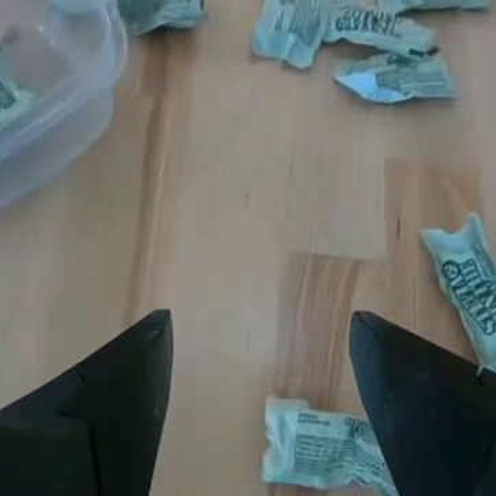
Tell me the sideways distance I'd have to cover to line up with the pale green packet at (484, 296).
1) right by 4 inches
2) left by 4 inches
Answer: 1
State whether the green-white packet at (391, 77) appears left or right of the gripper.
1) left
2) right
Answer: 2
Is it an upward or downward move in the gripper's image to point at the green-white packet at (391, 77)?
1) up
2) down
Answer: 1
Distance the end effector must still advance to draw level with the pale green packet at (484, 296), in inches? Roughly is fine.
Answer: 2 inches
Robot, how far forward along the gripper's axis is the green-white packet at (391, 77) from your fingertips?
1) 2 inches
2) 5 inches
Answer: 2
